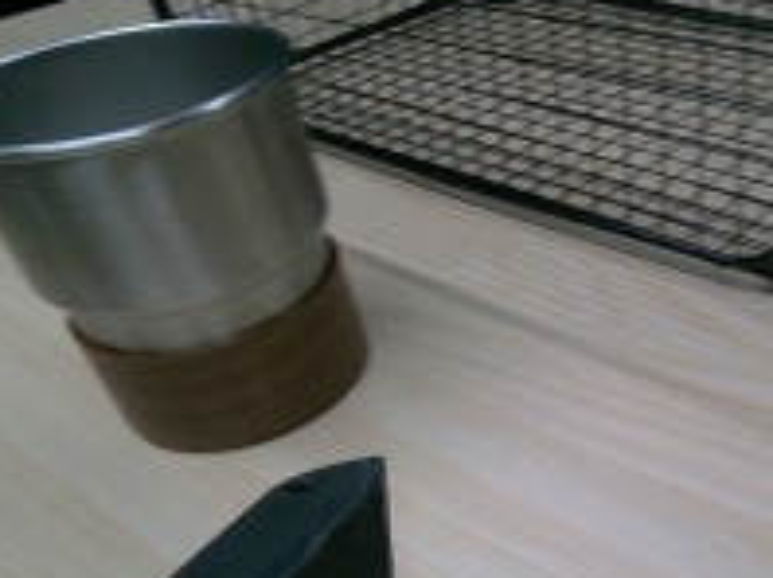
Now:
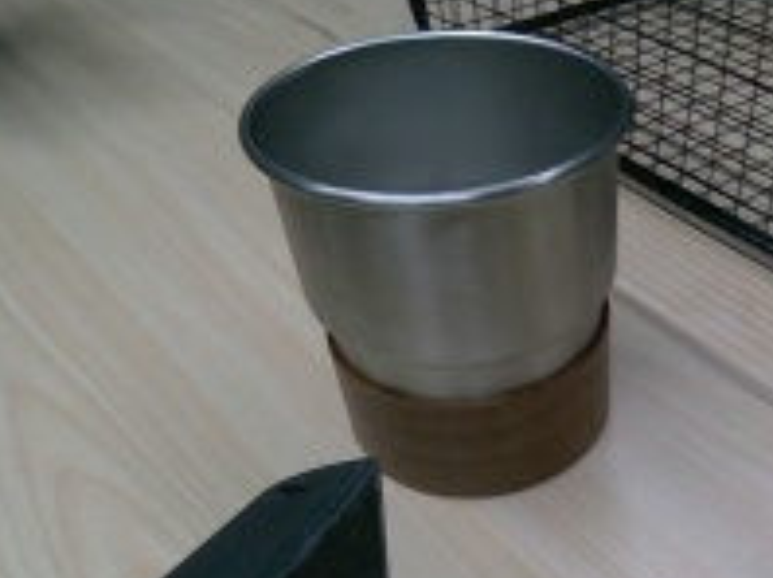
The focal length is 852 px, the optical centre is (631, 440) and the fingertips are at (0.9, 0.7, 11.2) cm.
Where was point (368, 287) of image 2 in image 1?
[82, 249]
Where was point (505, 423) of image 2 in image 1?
[247, 365]
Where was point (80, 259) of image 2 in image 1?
out of view
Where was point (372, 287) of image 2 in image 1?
[84, 247]
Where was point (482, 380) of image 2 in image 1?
[215, 324]
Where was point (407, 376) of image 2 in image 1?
[139, 332]
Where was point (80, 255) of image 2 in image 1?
out of view
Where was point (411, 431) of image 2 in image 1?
[157, 389]
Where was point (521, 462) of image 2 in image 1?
[275, 405]
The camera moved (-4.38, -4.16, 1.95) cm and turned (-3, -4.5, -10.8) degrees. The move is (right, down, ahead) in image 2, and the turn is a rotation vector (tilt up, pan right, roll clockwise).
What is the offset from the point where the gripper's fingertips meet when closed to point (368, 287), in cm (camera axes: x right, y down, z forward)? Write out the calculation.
Match in image 1: (82, 249)
Lens distortion: small
Corrected for the turn = (82, 249) rotated by (3, 4.5, 10.8) degrees = (212, 120)
Disparity in y = 120 - 287 = -167 px
Pixels from centre = 120 - 440 = -320 px
Depth = (focal length * move down - pixels from centre * move ahead) / disparity = (852 * (-4.16) - (-320) * 1.95) / (-167) = (-3544.32 - (-624)) / (-167) = -2920.32 / (-167) = 17.5 cm
Right of the camera = (x - centre x) * depth / focal length = (368 - 631) * 17.5 / 852 = -5.4 cm
Down from the camera = (y - centre y) * depth / focal length = (287 - 440) * 17.5 / 852 = -3.1 cm
From the fingertips = (right, down, depth) - fingertips = (-5.4, -3.1, 17.5) - (0.9, 0.7, 11.2) = (-6.3, -3.8, 6.3) cm
Would closing now pinch that exact spot? no
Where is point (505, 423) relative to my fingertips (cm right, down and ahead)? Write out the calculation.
Match in image 1: (247, 365)
Lens distortion: small
Corrected for the turn = (247, 365) rotated by (3, 4.5, 10.8) degrees = (346, 260)
Disparity in y = 260 - 423 = -163 px
Pixels from centre = 260 - 440 = -180 px
Depth = (focal length * move down - pixels from centre * move ahead) / disparity = (852 * (-4.16) - (-180) * 1.95) / (-163) = (-3544.32 - (-351)) / (-163) = -3193.32 / (-163) = 19.6 cm
Right of the camera = (x - centre x) * depth / focal length = (505 - 631) * 19.6 / 852 = -2.9 cm
Down from the camera = (y - centre y) * depth / focal length = (423 - 440) * 19.6 / 852 = -0.4 cm
From the fingertips = (right, down, depth) - fingertips = (-2.9, -0.4, 19.6) - (0.9, 0.7, 11.2) = (-3.8, -1.1, 8.4) cm
Would closing now pinch that exact spot? no
